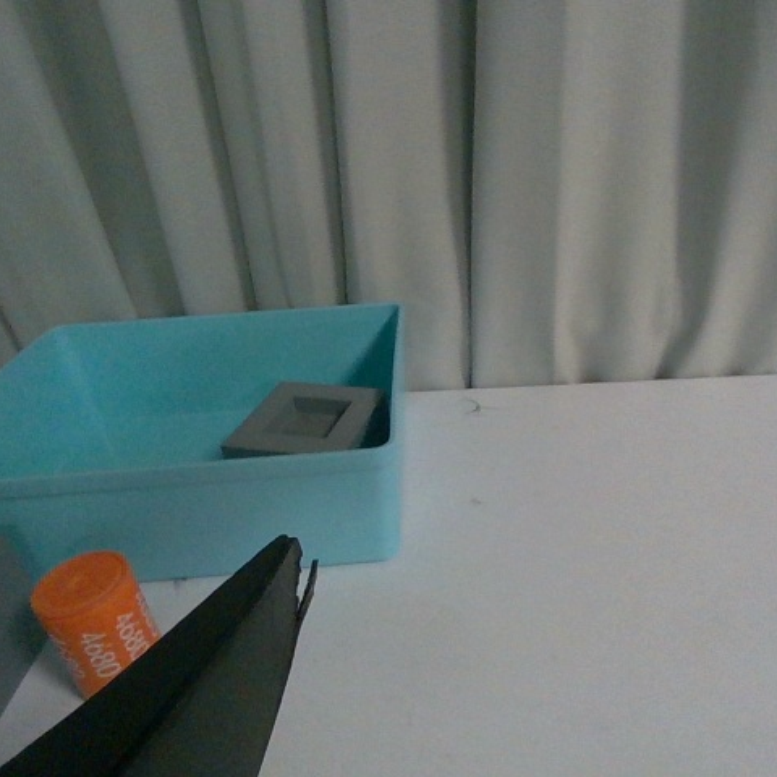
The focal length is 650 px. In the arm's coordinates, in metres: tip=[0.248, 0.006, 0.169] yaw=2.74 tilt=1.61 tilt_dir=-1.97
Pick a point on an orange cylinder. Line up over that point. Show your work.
Orange cylinder: pixel (88, 602)
Where the gripper would land: below the image
Offset right in the image ≈ -0.216 m
Offset up in the image ≈ 0.160 m
Image right, in the arm's axes = (cos(yaw), sin(yaw)) = (cos(2.74), sin(2.74)) = (-0.920, 0.391)
Image up, in the arm's axes = (-sin(yaw), cos(yaw)) = (-0.391, -0.920)
Move = offset right × image right + offset up × image up = -0.216 × (-0.920, 0.391) + 0.160 × (-0.391, -0.920) = (0.136, -0.232) m
New position = tip + move = (0.248, 0.006) + (0.136, -0.232) = (0.384, -0.226) m
Length of the move = √(0.136² + (-0.232)²) = 0.269 m
Lined up already (within 0.02 m)? 0.269 ≥ 0.02, so no
